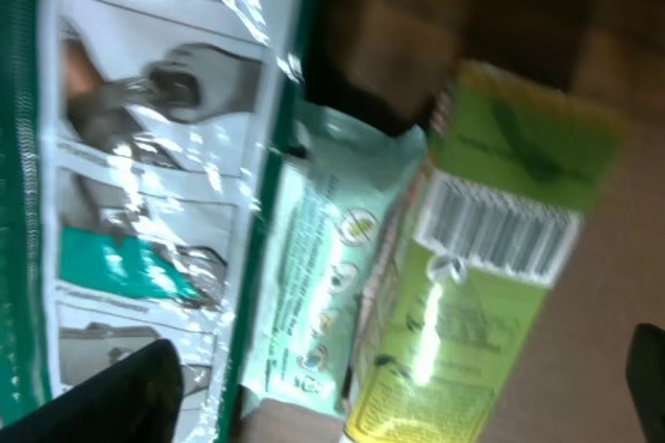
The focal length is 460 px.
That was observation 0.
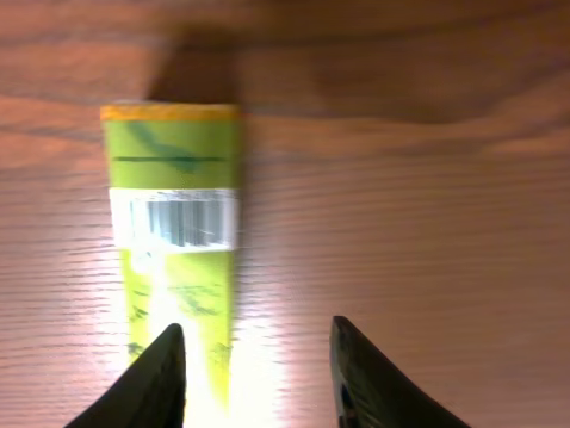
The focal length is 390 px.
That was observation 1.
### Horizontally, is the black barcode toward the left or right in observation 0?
right

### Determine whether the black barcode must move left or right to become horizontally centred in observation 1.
right

